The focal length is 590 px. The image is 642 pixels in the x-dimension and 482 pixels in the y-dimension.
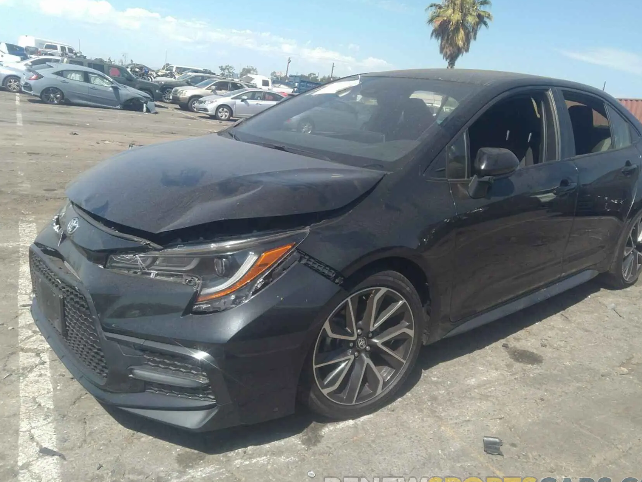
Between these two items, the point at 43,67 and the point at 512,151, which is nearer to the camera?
the point at 512,151

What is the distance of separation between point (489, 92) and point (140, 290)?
7.83 feet

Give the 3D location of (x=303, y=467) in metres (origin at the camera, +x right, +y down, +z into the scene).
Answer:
(-0.08, 1.00, 2.61)

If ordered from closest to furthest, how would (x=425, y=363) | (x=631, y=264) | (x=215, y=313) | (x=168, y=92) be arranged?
1. (x=215, y=313)
2. (x=425, y=363)
3. (x=631, y=264)
4. (x=168, y=92)

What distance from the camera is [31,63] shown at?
26408 millimetres

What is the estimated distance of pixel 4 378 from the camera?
3.13m

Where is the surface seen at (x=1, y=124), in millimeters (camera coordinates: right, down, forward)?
(-7107, -2587, 13290)

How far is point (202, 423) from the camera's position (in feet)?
8.00

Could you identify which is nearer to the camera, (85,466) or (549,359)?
(85,466)

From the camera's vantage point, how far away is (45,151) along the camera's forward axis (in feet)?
33.4

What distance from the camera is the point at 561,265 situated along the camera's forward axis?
164 inches

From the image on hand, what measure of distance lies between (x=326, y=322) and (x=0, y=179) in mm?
6607

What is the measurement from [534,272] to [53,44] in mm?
60521

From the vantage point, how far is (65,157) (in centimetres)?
975

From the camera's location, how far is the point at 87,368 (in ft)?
8.76

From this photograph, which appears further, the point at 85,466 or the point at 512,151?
the point at 512,151

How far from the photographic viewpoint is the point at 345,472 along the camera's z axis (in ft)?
8.55

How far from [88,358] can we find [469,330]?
83.2 inches

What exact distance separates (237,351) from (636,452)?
2093mm

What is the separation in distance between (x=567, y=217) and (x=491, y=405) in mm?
1501

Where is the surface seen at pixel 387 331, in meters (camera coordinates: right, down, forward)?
(0.34, 0.47, 3.02)

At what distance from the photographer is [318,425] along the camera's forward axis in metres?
2.94

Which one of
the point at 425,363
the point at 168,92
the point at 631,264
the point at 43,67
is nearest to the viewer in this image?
the point at 425,363
